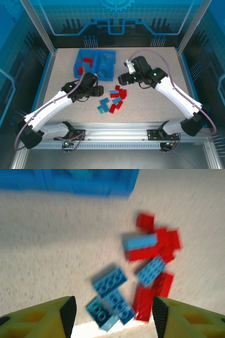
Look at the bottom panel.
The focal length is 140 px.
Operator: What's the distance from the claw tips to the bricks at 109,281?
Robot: roughly 0.169 metres
